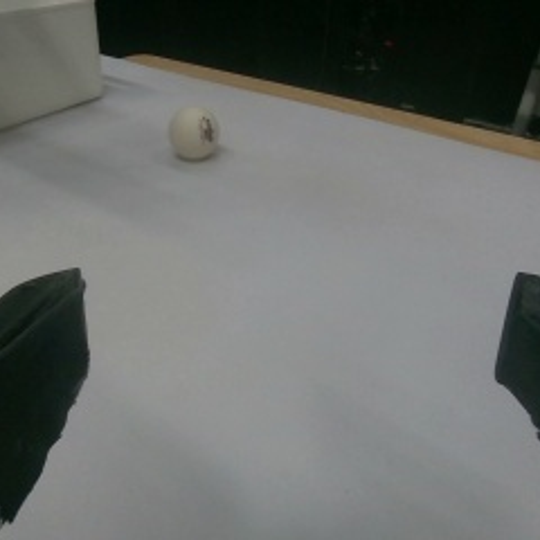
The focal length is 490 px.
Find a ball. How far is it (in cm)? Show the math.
Location: (196, 131)
Opposite edges: (194, 109), (194, 160)
Span in the image = 160 − 109 = 51 px
True span ≈ 3.9 cm
Distance from the camera = focal length × true span / span in the image = 490 × 3.9 / 51 = 37.5 cm
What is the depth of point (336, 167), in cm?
38.0
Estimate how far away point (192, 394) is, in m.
0.21
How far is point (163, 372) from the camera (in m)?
0.22
